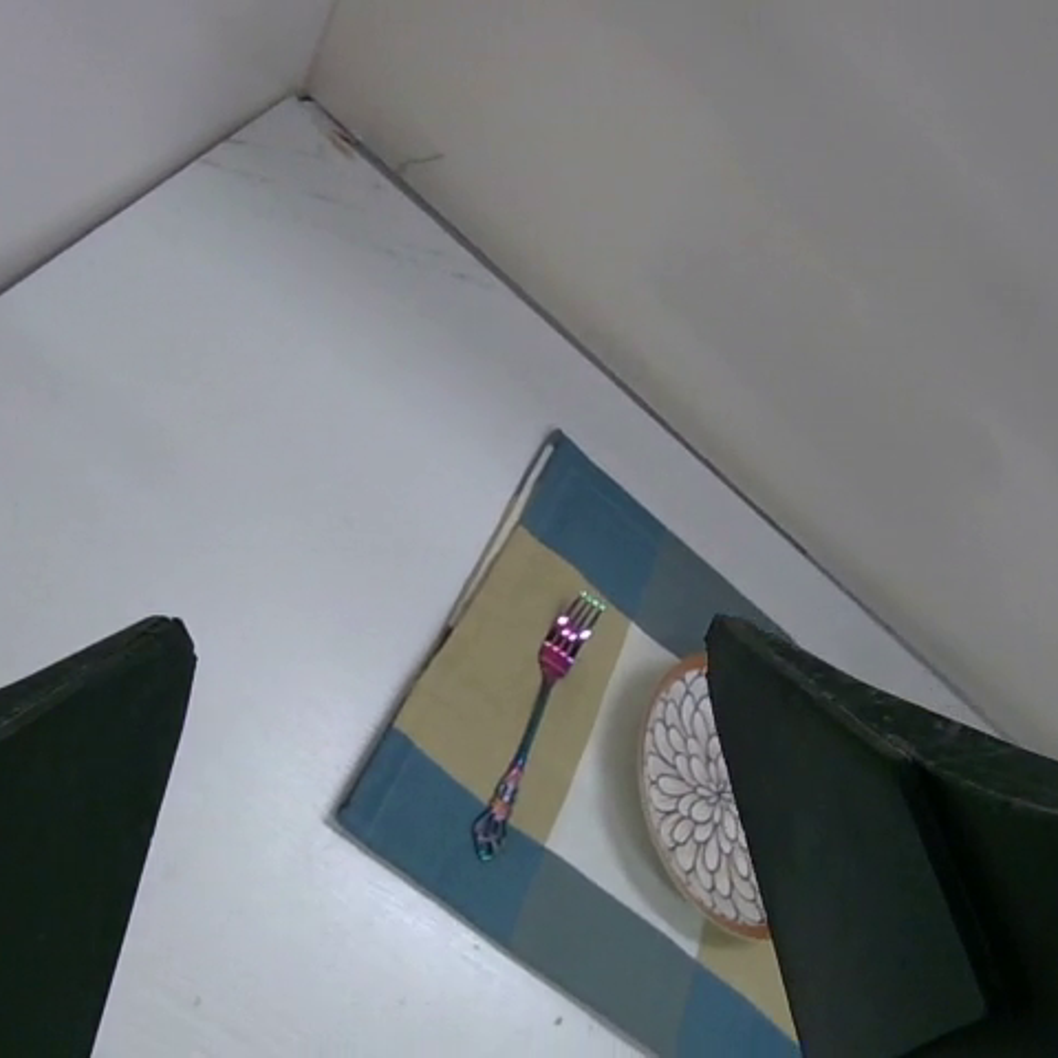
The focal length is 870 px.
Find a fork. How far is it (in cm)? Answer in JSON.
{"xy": [569, 633], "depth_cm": 63.1}
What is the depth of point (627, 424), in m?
0.768
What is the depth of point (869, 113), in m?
0.570
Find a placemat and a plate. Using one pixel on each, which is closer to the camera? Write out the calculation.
Placemat: pixel (574, 898), depth ≈ 55.1 cm
Plate: pixel (686, 794), depth ≈ 62.9 cm
Compare the depths: 55.1 < 62.9
Answer: placemat
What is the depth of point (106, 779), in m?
0.116
